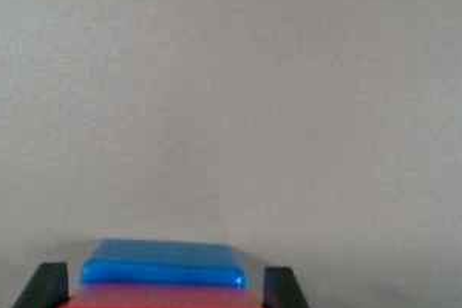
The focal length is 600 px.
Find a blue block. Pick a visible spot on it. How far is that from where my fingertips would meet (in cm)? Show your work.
Where the fingertips would meet: at (171, 299), depth: about 16.4 cm
Blue block: at (119, 260), depth: about 17.9 cm
Ahead = object depth - fingertip depth = 17.9 - 16.4 = 1.5 cm
Right of the fingertips: about -1.6 cm
Down from the fingertips: about -0.6 cm
Total distance = sqrt(ahead^2 + right^2 + down^2) = sqrt(1.5^2 + (-1.6)^2 + (-0.6)^2) = 2.3 cm
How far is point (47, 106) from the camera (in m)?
0.231
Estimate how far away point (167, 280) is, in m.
0.169
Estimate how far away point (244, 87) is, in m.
0.235
